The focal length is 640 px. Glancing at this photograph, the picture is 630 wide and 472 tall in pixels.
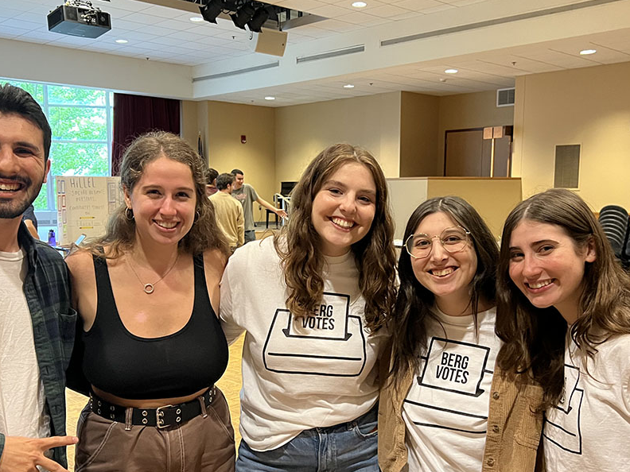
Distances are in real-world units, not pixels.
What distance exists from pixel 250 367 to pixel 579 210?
2.99 feet

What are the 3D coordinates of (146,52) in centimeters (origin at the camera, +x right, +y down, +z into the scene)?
(-336, -365, 1301)

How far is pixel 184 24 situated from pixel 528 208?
9.84m

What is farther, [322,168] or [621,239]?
[621,239]

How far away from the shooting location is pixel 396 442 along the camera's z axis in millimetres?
1534

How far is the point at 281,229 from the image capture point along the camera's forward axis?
5.90 ft

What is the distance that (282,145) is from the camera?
16.6m

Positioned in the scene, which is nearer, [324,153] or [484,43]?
[324,153]

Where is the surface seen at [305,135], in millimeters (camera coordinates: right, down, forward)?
(-247, -2479, 16010)

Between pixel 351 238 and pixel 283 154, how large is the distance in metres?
15.1

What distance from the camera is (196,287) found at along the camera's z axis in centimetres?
173

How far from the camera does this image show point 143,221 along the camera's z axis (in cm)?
167

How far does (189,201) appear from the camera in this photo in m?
1.69

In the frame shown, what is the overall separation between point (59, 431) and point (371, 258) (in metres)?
0.88

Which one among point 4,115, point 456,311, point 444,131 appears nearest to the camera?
point 4,115

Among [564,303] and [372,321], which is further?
[372,321]

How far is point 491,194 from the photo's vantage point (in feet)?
35.7

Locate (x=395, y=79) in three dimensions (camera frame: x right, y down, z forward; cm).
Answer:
(148, -287, 1192)

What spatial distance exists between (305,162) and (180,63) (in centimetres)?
367

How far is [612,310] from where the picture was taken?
1293mm

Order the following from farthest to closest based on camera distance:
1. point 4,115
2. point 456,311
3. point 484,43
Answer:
point 484,43 > point 456,311 > point 4,115

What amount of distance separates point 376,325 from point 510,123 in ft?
41.8

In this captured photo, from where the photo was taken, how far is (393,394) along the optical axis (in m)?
1.59
